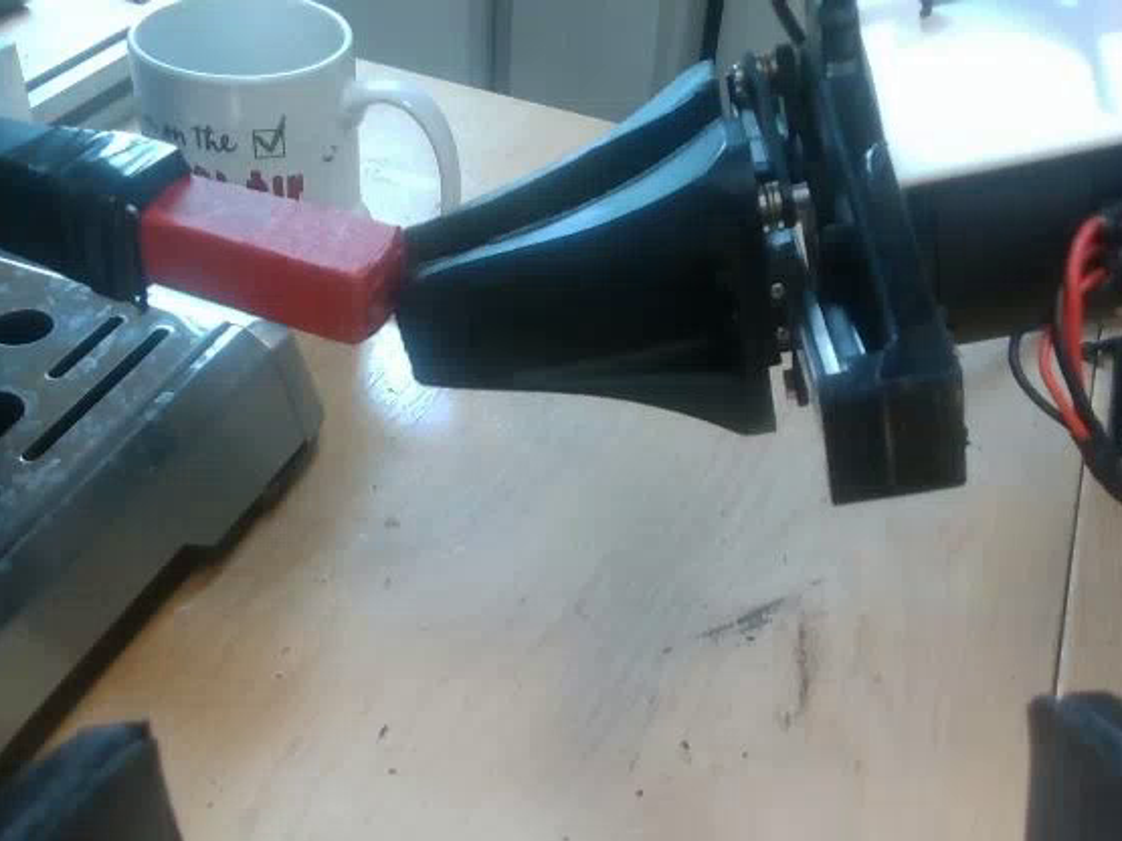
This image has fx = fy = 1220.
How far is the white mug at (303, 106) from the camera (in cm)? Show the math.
Actual size ≈ 10.7 cm
Endpoints: (138, 106), (437, 106)
Apparent size = 437 − 138 = 299 px
Distance = focal length × actual size ÷ apparent size = 1220 × 10.7 ÷ 299 = 43.7 cm
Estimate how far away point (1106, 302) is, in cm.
21.2
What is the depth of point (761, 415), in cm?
23.3
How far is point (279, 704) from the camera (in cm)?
34.8
